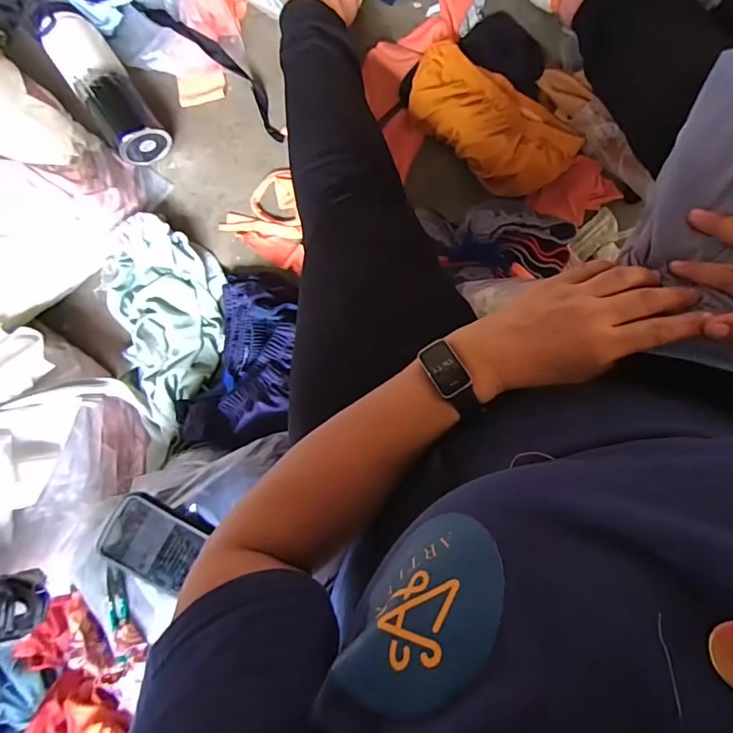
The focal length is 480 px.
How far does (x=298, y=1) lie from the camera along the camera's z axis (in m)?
0.599

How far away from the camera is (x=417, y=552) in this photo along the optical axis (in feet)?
0.680

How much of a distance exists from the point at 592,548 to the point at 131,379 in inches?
30.34

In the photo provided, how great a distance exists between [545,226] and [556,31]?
292 mm

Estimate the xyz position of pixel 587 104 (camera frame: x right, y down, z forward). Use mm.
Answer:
(296, -350, 582)

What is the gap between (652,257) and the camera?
13.71 inches

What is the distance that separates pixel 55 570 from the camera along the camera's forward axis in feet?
2.382

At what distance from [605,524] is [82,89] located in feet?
2.894

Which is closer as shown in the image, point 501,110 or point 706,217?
point 706,217

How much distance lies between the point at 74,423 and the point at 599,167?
2.649 feet

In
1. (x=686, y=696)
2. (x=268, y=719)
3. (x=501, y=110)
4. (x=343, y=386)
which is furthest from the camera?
(x=501, y=110)

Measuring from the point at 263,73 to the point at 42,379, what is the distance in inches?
21.26

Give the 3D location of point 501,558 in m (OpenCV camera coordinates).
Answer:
(0.052, 0.071, 0.181)

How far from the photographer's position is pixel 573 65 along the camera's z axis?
24.28 inches

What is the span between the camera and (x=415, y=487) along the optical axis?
33.9 centimetres

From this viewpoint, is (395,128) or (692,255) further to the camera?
(395,128)

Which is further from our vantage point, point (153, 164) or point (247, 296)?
point (153, 164)

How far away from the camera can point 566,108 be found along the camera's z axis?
61.1cm

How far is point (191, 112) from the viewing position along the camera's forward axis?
77.1cm

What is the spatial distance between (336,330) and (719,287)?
0.348 m

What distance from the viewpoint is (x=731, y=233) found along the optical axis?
1.012 ft

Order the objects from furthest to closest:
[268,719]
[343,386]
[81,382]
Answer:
[81,382] → [343,386] → [268,719]

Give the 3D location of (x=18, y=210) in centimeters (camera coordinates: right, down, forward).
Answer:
(-46.0, -21.6, 70.8)
